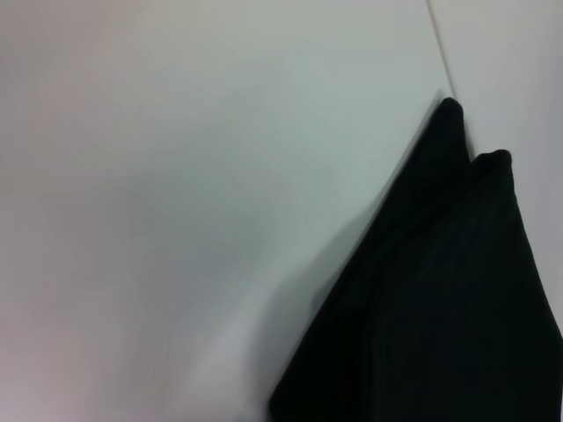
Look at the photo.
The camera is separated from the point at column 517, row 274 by 0.319 metres.
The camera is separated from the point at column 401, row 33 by 0.259 metres.
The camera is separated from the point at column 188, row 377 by 0.156 metres.
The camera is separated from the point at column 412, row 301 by 0.220 metres.
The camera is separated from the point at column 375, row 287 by 0.208 metres.
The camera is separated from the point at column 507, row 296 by 0.309 metres.
